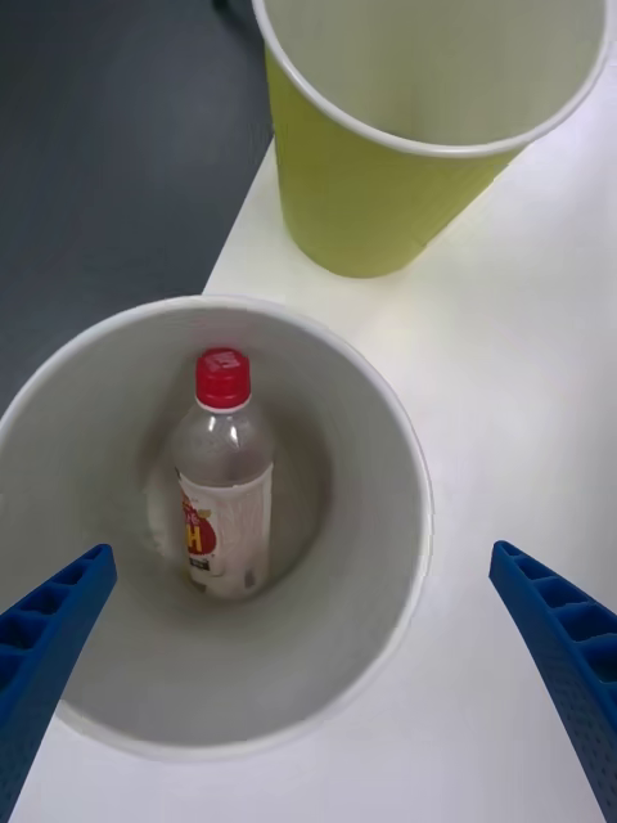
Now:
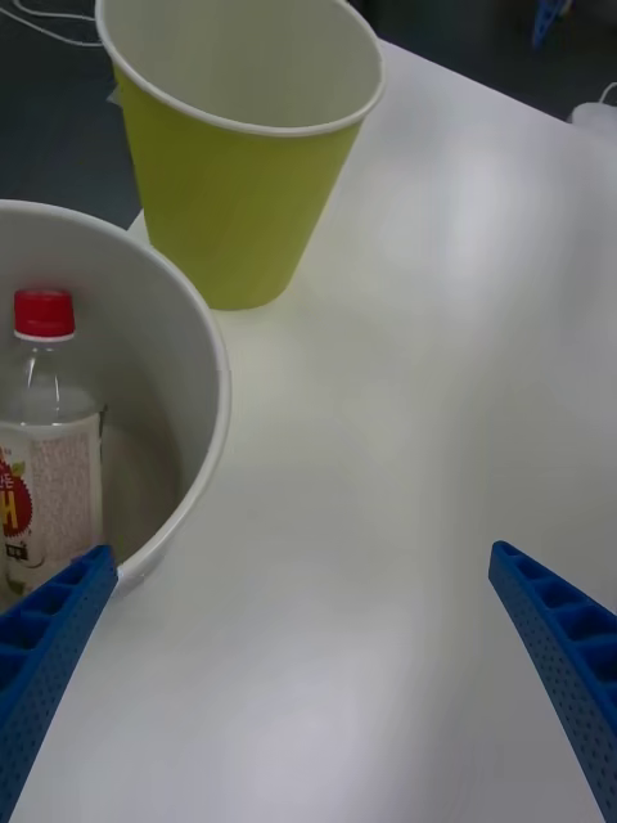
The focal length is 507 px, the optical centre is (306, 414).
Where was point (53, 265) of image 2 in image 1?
[231, 339]
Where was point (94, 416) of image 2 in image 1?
[269, 467]
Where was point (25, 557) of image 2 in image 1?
[207, 569]
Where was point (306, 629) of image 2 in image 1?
[437, 606]
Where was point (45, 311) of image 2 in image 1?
[227, 387]
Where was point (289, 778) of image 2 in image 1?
[419, 723]
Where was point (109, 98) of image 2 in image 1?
out of view
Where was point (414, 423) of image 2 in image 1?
[554, 403]
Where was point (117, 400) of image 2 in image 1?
[269, 410]
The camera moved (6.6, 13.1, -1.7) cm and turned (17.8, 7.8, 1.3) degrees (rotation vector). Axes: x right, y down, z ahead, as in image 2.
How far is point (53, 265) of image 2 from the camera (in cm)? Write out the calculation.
Match in image 1: (231, 339)
Lens distortion: small
With the camera's turn undone = (231, 339) rotated by (-17.8, -7.8, -1.3) degrees = (158, 501)
Disparity in y = 501 - 265 = 236 px
Pixels from centre = 501 - 414 = 87 px
Depth = (focal length · move down - pixels from centre · move ahead) / disparity = (507 · 13.1 - 87 · (-1.7)) / 236 = (6641.7 - (-147.9)) / 236 = 6789.6 / 236 = 28.8 cm
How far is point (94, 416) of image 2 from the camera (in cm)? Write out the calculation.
Match in image 1: (269, 467)
Lens distortion: small
With the camera's turn undone = (269, 467) rotated by (-17.8, -7.8, -1.3) degrees = (195, 642)
Disparity in y = 642 - 416 = 226 px
Pixels from centre = 642 - 414 = 228 px
Depth = (focal length · move down - pixels from centre · move ahead) / disparity = (507 · 13.1 - 228 · (-1.7)) / 226 = (6641.7 - (-387.6)) / 226 = 7029.3 / 226 = 31.1 cm
